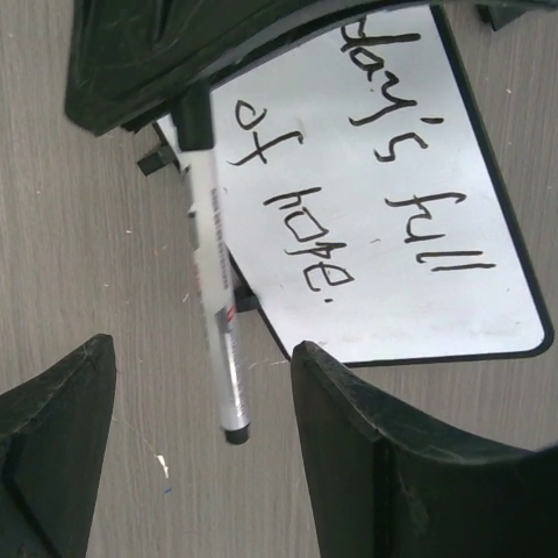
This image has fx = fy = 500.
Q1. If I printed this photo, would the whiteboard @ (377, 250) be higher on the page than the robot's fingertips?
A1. Yes.

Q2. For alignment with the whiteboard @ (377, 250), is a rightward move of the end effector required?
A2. Yes.

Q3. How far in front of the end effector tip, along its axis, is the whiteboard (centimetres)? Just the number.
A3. 15.9

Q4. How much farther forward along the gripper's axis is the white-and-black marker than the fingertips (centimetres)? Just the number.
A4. 3.9

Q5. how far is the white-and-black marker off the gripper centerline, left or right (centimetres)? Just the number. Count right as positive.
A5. -0.2

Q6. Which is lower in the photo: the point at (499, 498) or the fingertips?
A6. The point at (499, 498).

